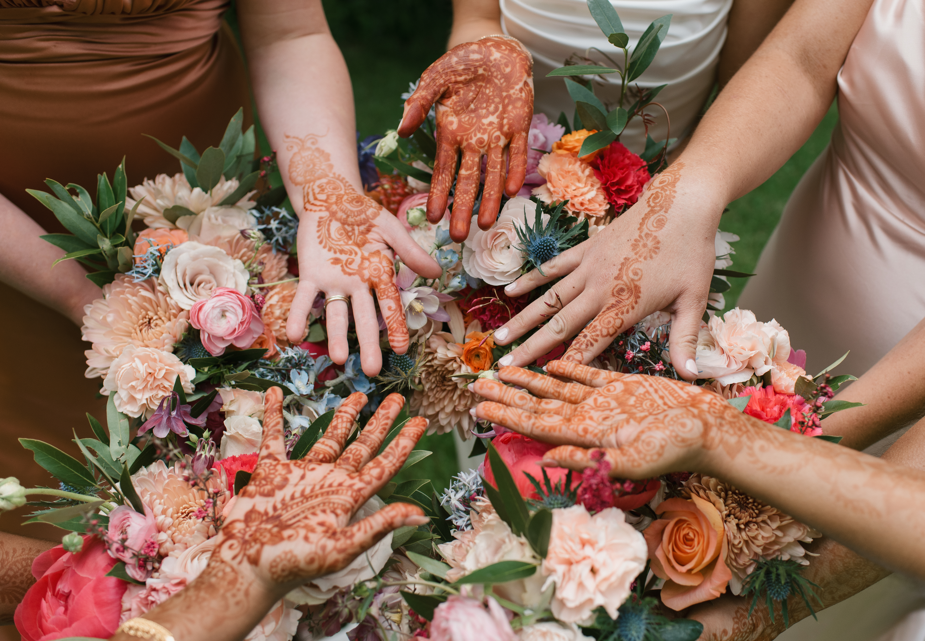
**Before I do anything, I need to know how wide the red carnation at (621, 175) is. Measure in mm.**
54

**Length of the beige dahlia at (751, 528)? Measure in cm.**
9.2

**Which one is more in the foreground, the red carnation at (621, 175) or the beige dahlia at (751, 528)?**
beige dahlia

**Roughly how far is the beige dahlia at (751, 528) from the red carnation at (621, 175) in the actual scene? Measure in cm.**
28.3

